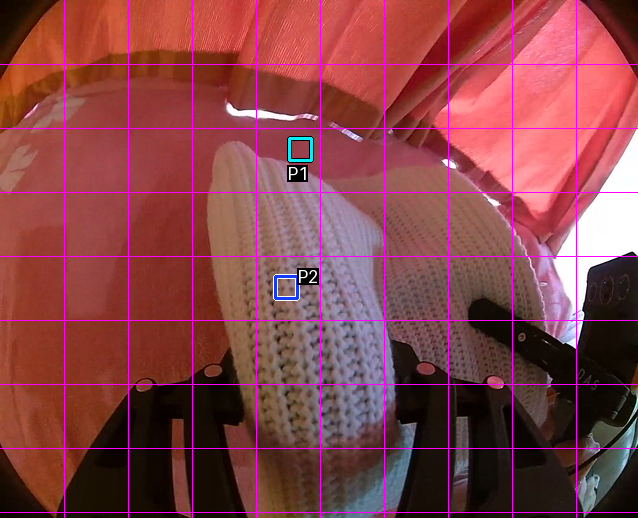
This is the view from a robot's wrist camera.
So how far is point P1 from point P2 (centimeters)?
The distance of point P1 from point P2 is about 28.3 cm.
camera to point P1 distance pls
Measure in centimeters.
The z-distance from the camera to point P1 is 31.7 cm.
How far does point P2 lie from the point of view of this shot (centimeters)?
Looking through the camera, point P2 is about 8.7 cm away.
